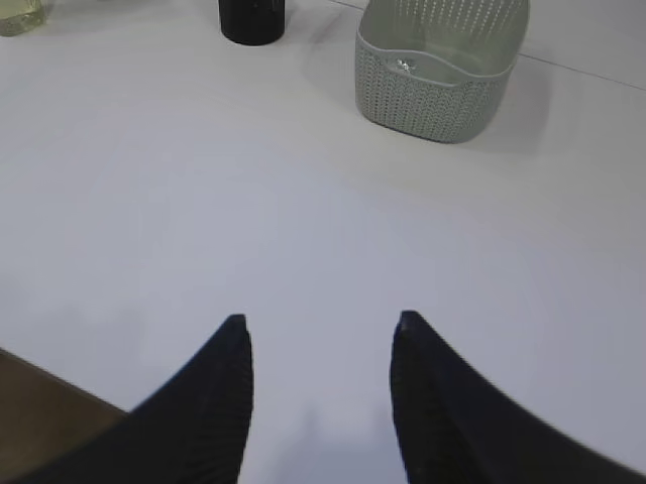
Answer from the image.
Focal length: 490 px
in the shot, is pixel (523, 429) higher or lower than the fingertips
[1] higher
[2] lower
2
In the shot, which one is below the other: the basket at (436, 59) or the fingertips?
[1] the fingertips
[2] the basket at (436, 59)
1
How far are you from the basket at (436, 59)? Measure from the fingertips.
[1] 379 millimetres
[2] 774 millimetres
1
